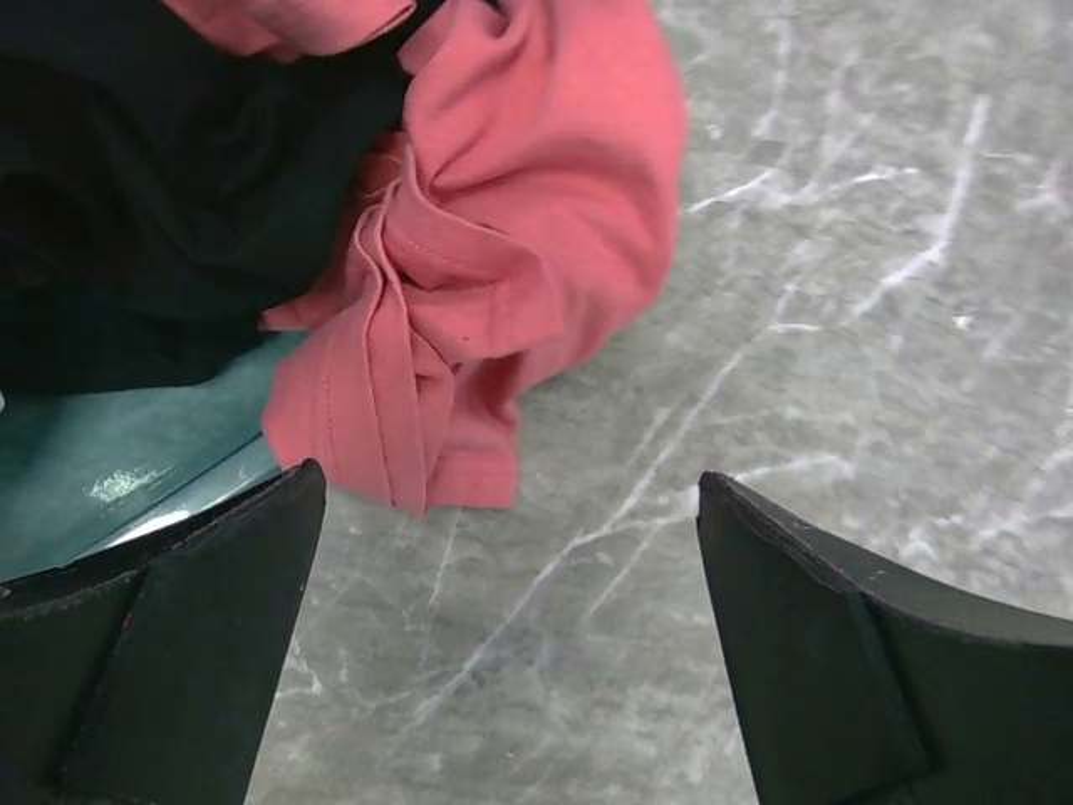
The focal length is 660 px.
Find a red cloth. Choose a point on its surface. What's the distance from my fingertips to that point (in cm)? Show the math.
Where the fingertips would meet: pixel (508, 484), depth ≈ 14.9 cm
Red cloth: pixel (512, 238), depth ≈ 18.4 cm
Ahead = object depth - fingertip depth = 18.4 - 14.9 = 3.5 cm
Right of the fingertips ≈ 0.0 cm
Down from the fingertips ≈ -6.5 cm
Distance = sqrt(ahead^2 + right^2 + down^2) = sqrt(3.5^2 + 0.0^2 + (-6.5)^2) = 7.4 cm
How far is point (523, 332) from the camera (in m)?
0.181
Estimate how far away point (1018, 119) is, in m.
0.370
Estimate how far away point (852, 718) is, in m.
0.077
